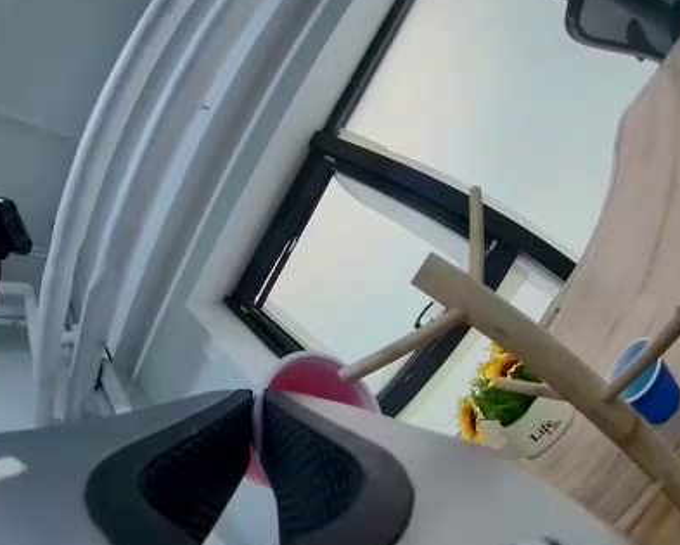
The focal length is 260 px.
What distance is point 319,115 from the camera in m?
1.06

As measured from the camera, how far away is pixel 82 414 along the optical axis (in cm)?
95.3

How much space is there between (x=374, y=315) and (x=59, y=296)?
129.2 cm

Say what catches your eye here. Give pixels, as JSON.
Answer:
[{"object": "mug tree", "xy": [547, 341]}, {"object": "red cup", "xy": [307, 386]}]

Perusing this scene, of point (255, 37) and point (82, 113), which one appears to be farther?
point (82, 113)

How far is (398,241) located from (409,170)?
28.7cm

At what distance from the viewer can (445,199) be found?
0.96 m

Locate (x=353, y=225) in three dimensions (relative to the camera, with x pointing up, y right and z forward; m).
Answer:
(0.204, 0.064, 1.165)

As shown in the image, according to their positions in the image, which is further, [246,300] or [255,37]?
[246,300]

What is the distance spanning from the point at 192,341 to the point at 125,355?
1.912 ft

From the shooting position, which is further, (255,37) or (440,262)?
(255,37)

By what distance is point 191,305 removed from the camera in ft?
3.42

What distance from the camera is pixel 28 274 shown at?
3.413 feet

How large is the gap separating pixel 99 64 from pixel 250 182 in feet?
4.93

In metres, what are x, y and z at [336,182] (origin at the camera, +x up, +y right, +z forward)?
(0.413, -0.005, 1.185)

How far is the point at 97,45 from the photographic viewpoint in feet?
2.72

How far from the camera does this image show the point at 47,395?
0.70m

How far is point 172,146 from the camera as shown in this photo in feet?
2.41
